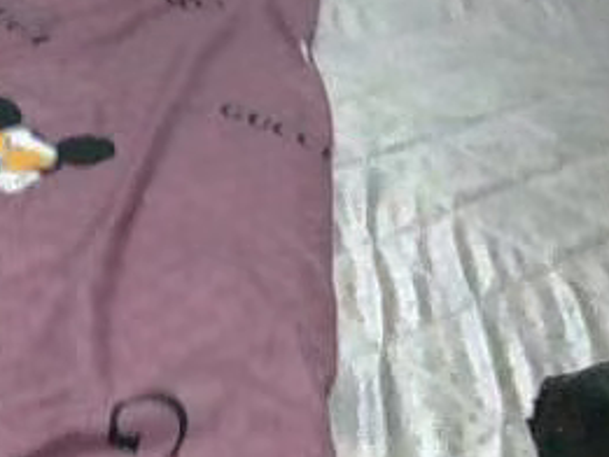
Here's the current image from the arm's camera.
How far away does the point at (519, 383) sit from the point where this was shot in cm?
62.4 cm

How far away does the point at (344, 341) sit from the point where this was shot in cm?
62.6 cm

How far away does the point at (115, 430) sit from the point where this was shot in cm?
46.9 cm

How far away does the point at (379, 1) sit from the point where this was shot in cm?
116.2 cm

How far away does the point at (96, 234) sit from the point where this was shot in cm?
62.3 cm

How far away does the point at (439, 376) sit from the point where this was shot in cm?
61.5 cm

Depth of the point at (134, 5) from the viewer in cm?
95.2 cm

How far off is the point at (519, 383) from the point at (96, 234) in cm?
28.8 cm

